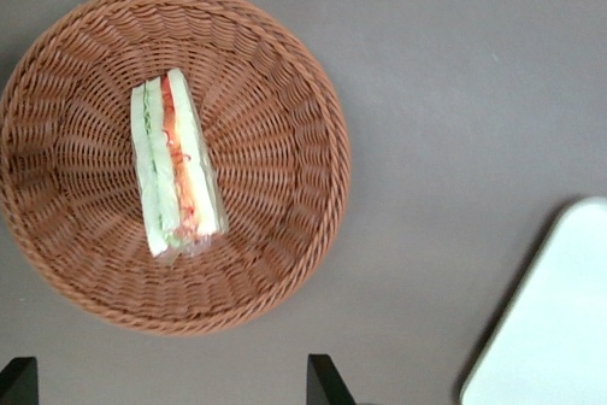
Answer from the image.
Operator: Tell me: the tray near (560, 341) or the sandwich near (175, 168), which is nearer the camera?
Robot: sandwich
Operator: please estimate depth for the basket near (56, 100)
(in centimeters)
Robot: 40.0
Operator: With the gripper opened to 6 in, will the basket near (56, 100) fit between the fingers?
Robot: no
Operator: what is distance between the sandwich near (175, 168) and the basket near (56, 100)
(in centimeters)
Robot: 14.1
